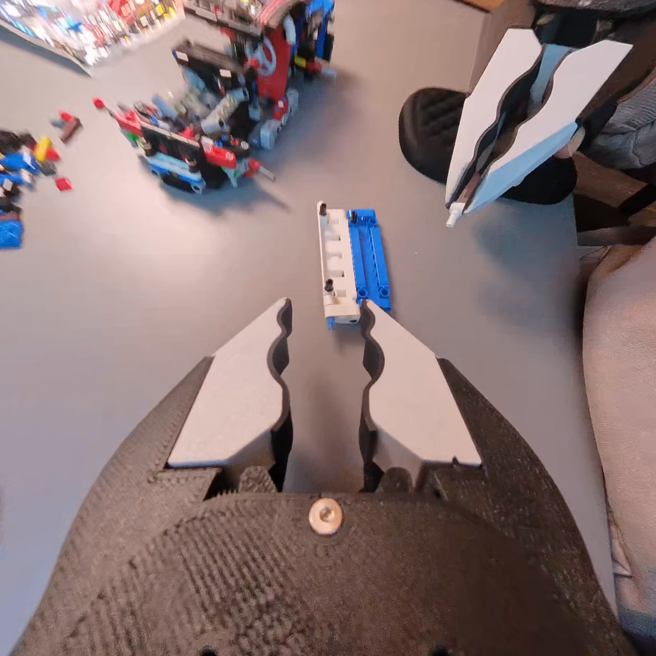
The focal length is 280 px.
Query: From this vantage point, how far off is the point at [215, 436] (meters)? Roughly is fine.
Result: Estimated at 0.07 meters.
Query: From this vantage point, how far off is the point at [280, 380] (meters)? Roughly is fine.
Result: Estimated at 0.09 meters.
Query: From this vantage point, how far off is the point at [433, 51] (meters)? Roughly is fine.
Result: Estimated at 0.36 meters.
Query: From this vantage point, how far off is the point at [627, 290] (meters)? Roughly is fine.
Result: Estimated at 0.19 meters.
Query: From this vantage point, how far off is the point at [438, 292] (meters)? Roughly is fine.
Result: Estimated at 0.22 meters.
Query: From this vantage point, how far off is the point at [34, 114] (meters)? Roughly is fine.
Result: Estimated at 0.21 meters.
